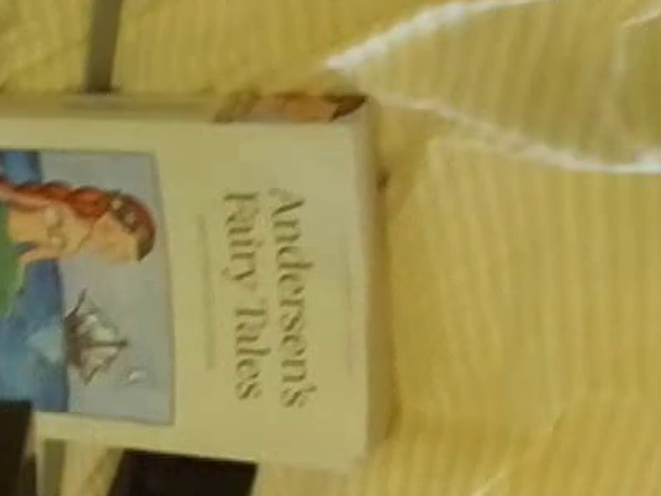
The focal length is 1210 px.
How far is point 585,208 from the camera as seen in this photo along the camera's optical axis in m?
0.386

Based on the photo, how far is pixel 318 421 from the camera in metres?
0.433

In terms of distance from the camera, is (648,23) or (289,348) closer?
(648,23)

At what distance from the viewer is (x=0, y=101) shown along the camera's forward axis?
436 millimetres

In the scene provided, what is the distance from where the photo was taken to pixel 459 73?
38.1cm

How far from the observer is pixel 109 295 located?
1.446ft

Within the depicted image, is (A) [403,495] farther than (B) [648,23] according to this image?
Yes

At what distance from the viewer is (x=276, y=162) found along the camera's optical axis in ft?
1.313

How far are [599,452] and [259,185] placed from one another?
0.148m

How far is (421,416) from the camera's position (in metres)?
0.452

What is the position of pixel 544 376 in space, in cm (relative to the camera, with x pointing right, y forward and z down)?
(7.0, 42.0, 4.3)

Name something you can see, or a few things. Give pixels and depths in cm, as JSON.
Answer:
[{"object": "book", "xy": [135, 282], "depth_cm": 43.6}]

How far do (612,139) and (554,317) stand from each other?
0.062 metres

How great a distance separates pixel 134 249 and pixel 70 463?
0.121 metres

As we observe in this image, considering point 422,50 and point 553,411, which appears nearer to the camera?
point 422,50

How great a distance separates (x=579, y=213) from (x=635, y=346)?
0.167 feet

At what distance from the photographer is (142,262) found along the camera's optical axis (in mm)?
433

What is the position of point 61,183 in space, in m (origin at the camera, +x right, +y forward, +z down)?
(-0.097, 0.429, -0.023)
